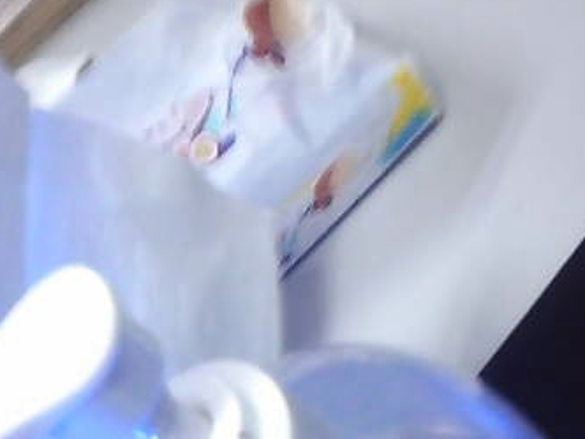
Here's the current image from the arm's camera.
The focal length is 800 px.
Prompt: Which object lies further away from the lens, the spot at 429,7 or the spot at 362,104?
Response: The spot at 429,7.

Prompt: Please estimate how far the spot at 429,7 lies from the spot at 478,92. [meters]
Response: 0.062 m.

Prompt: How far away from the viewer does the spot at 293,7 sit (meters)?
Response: 0.289 m.

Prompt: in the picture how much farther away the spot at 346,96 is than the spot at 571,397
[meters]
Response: 0.054 m.

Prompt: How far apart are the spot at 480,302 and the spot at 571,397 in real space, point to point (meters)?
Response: 0.042 m.

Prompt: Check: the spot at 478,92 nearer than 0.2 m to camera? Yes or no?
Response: No.

